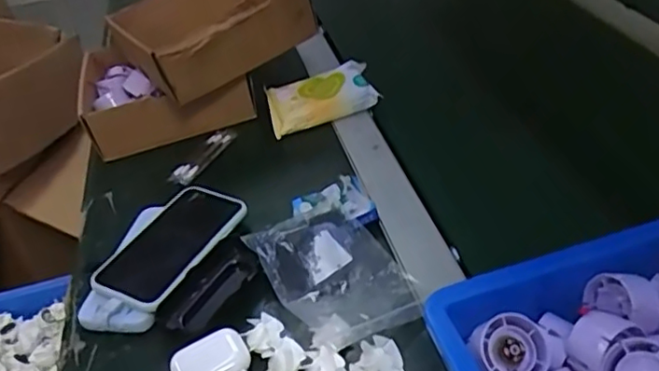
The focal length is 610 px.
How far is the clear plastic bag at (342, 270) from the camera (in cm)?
53.6
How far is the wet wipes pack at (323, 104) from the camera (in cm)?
77.6
